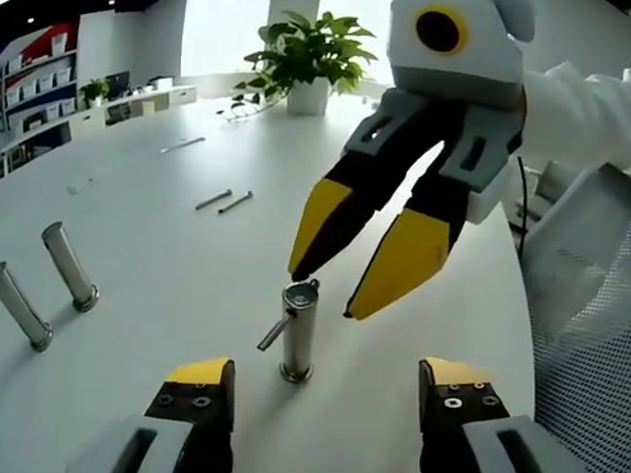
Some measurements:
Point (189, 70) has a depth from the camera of 318.4 cm.
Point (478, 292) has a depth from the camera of 19.8 cm.
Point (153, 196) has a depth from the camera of 28.1 cm.
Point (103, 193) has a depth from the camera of 28.6 cm.
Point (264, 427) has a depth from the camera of 10.6 cm.
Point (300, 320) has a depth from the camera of 9.9 cm.
